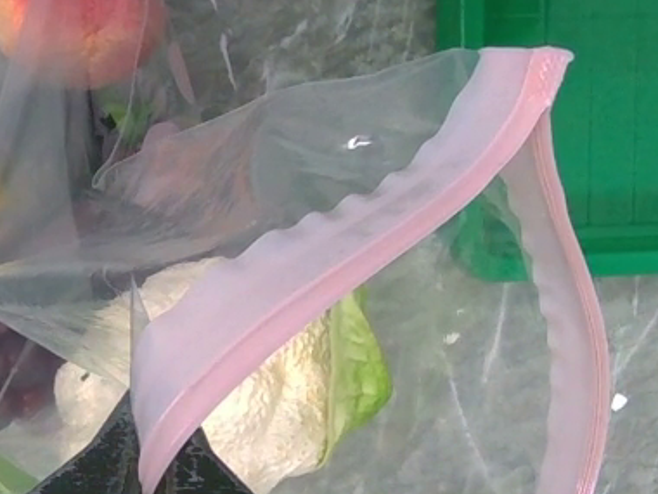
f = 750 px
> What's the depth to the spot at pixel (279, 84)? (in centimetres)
40 cm.
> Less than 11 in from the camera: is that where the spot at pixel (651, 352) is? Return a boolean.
False
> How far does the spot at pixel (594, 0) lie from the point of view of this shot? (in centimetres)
43 cm.
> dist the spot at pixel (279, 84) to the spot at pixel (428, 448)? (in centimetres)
21 cm.
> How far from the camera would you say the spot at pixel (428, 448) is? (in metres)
0.42 m.
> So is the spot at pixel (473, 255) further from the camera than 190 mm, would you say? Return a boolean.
True
